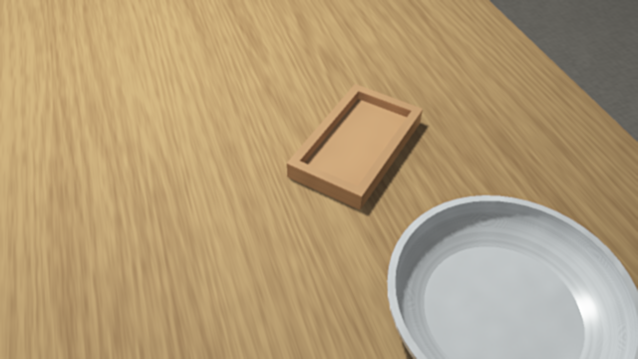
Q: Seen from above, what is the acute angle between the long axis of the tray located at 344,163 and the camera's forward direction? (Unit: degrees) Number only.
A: 30
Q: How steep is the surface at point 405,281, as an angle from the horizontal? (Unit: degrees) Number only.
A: 44
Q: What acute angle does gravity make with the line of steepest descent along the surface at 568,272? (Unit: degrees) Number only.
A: 59
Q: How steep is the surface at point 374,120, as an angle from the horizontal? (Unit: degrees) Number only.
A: 0
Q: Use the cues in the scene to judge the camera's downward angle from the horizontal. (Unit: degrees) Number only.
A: 49
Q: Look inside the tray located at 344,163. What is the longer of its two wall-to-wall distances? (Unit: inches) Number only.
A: 3
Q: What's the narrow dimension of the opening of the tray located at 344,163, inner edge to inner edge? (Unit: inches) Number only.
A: 2
